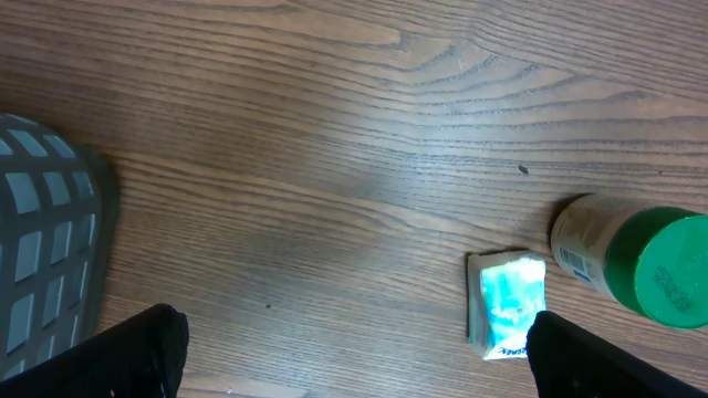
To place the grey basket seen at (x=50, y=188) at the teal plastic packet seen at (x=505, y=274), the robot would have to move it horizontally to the right in the image.
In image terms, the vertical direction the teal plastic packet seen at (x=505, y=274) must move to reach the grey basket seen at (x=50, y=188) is up.
